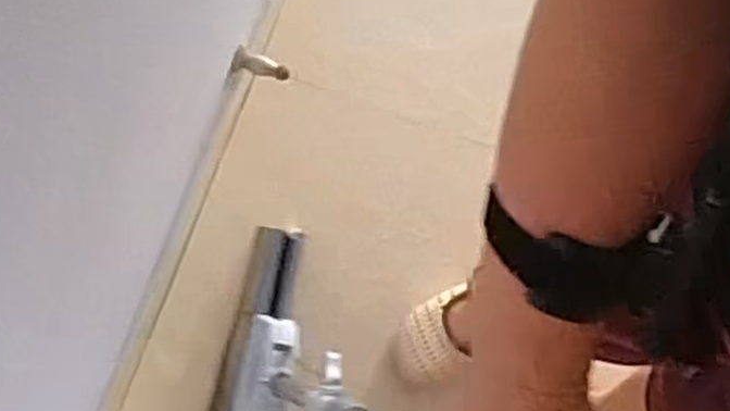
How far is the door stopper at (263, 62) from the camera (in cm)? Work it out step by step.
Endpoints: (231, 60), (290, 71)
Real size ~ 7.8 cm
Size in pixels = sqrt((290 - 231)**2 + (71 - 60)**2) = 60 px
Focal length ~ 860 px
Distance from the camera = focal length * real size / size in pixels = 860 * 7.8 / 60 = 111.8 cm
